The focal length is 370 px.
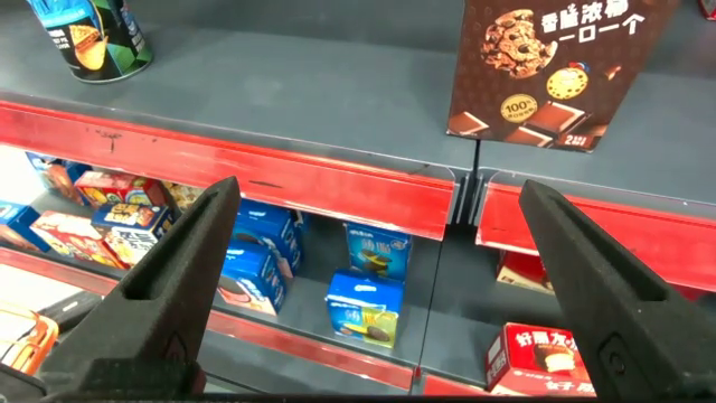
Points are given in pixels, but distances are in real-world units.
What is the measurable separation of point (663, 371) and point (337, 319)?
47.6 centimetres

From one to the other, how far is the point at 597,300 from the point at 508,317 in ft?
1.795

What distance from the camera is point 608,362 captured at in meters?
0.079

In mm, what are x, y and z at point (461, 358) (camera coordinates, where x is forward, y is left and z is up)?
(538, -155, -234)

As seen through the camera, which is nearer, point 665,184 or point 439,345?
point 665,184

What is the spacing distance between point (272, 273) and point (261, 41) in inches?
12.42

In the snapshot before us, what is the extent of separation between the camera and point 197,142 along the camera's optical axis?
266 mm

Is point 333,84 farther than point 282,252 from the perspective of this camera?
No

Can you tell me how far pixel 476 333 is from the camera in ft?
1.836

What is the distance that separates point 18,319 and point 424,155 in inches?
47.96

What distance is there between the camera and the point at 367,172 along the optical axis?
240mm

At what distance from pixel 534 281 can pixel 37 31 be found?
0.720 m

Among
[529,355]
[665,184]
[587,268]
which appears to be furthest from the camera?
[529,355]

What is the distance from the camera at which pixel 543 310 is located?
57.5 centimetres

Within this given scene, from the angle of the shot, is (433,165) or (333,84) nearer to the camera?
(433,165)

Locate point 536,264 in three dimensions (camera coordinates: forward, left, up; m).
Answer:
(0.564, -0.279, -0.100)

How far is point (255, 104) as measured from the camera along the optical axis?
0.927 feet

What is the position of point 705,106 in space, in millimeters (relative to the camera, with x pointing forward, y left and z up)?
(249, -239, 64)

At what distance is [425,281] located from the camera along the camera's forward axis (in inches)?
24.32

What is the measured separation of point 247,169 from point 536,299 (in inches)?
20.50

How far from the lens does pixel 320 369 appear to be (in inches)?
23.98

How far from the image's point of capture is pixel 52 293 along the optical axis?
39.12 inches

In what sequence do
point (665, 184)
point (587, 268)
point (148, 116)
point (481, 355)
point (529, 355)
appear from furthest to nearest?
point (481, 355) → point (529, 355) → point (148, 116) → point (665, 184) → point (587, 268)
